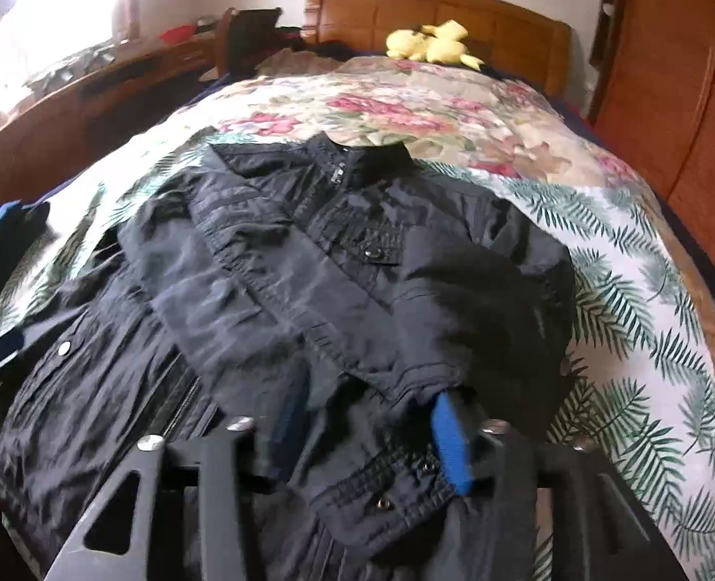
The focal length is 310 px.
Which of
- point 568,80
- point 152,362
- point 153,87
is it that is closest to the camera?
point 152,362

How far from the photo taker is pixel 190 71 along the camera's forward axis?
1.168 metres

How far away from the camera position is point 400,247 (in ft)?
1.090

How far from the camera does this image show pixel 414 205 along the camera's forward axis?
381mm

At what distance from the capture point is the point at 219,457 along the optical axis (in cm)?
6.4

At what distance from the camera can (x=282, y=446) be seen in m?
0.178

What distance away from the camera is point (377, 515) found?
15.1 cm

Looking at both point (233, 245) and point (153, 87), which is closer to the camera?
point (233, 245)

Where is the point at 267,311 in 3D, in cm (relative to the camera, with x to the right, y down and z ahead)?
(-7.9, 1.9, 26.4)

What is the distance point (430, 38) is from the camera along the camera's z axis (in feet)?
3.654

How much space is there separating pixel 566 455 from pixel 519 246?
0.299 meters

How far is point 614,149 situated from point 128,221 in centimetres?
149.7

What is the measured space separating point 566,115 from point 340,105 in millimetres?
1053

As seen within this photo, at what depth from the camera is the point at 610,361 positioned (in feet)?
0.772

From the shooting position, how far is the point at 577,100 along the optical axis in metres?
1.198

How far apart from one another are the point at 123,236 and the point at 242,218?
0.549 feet

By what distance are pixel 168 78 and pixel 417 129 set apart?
1356mm

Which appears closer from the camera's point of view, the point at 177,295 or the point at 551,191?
the point at 177,295

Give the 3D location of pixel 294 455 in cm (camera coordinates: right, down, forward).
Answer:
(-4.1, 10.5, 17.6)

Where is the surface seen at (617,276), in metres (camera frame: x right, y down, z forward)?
(0.343, -0.016, 0.306)

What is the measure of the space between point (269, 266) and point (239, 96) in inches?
34.16

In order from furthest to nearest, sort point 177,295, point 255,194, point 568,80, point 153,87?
point 568,80, point 153,87, point 255,194, point 177,295

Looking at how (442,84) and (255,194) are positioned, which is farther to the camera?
(442,84)
